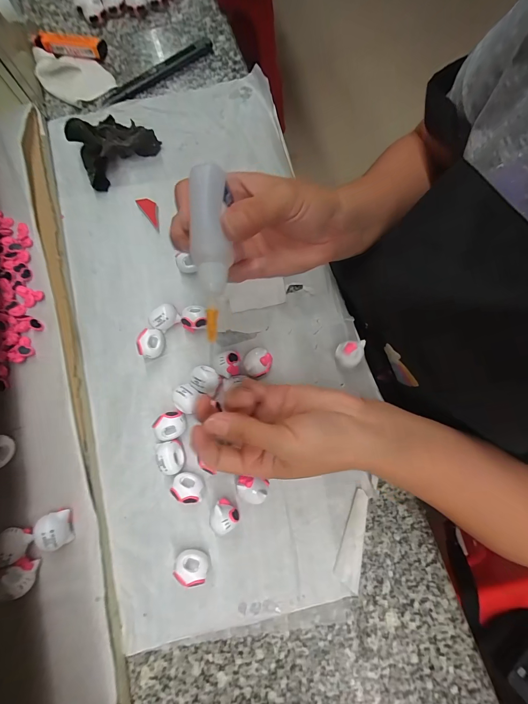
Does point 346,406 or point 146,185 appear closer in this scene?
point 346,406

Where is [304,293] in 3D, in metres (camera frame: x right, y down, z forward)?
(0.038, -0.055, 0.285)

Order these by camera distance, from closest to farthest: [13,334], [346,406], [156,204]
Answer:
[346,406], [13,334], [156,204]

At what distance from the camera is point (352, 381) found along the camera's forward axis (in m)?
0.267

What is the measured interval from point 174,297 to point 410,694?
14.06 inches

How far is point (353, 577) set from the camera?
8.94 inches

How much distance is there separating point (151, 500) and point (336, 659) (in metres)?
0.180

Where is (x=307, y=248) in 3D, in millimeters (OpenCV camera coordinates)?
(30, -71, 210)

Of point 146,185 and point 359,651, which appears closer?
point 359,651

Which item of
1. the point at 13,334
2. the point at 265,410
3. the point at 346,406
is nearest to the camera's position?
the point at 346,406

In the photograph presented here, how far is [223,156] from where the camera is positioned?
1.081 feet

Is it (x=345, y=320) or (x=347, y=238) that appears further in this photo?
(x=345, y=320)

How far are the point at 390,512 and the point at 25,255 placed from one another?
388 millimetres

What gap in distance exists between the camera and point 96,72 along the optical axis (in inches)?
13.75

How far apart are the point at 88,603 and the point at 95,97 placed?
0.483 metres

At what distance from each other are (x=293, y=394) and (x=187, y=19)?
48.3 cm

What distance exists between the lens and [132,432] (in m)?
0.255

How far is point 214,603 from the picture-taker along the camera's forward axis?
22.9 cm

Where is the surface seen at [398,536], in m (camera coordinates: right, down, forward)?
(0.106, 0.146, 0.241)

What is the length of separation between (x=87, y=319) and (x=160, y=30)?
1.224 feet

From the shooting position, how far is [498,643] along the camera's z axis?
0.424m

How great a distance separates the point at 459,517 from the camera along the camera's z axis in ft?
0.770

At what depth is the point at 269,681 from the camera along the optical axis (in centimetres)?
22.0
